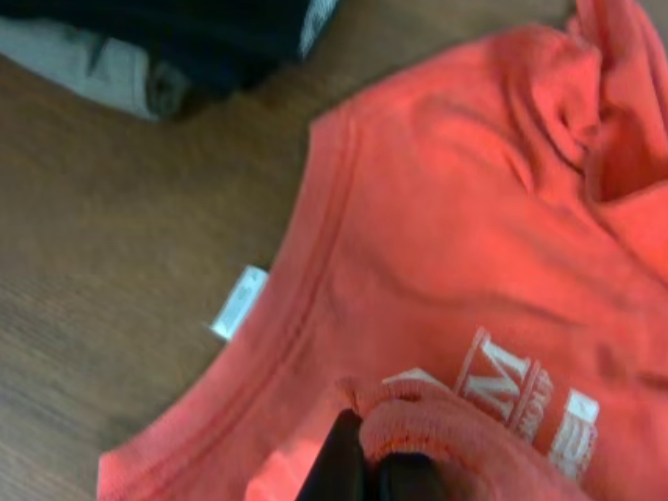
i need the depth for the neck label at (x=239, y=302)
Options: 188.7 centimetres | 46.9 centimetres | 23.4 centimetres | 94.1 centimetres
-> 23.4 centimetres
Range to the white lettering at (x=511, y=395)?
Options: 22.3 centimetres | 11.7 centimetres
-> 22.3 centimetres
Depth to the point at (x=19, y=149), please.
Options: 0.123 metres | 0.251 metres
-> 0.251 metres
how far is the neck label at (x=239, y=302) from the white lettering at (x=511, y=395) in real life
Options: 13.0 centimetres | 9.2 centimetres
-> 13.0 centimetres
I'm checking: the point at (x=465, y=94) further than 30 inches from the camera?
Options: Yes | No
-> No
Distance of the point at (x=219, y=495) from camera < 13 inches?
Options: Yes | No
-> Yes
